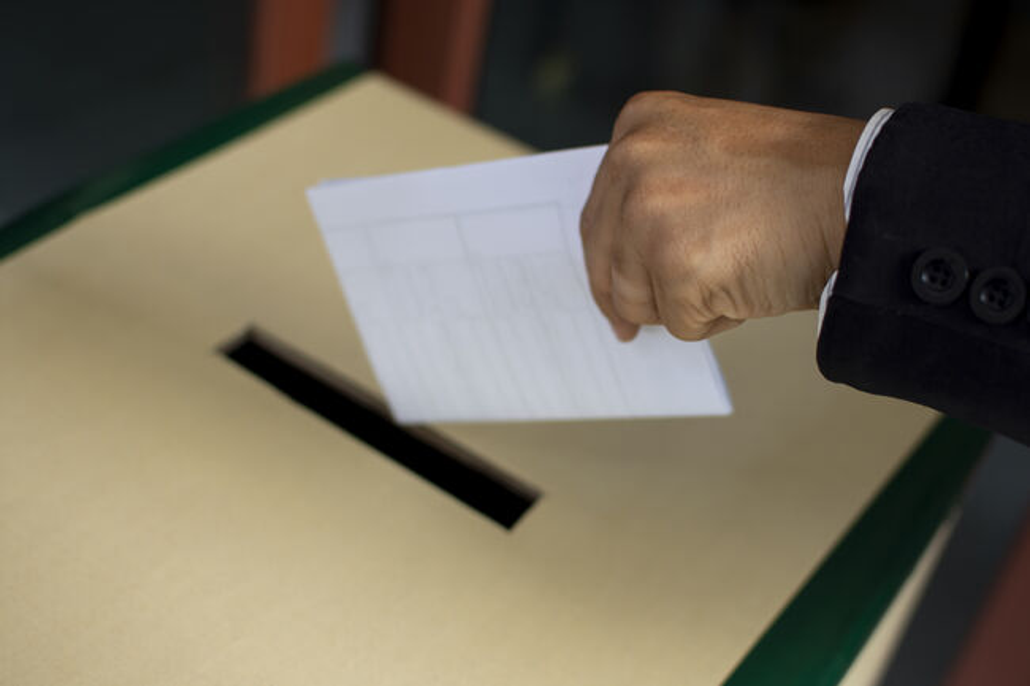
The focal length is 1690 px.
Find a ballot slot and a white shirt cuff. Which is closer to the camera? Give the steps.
Ballot slot: pixel (382, 426), depth ≈ 75.2 cm
White shirt cuff: pixel (850, 187), depth ≈ 56.0 cm
Comparison: 56.0 < 75.2
Closer to the camera: white shirt cuff
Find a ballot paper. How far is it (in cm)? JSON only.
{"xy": [498, 298], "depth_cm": 67.5}
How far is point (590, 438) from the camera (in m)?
0.737
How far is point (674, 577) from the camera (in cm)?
66.9
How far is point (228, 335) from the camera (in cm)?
75.7
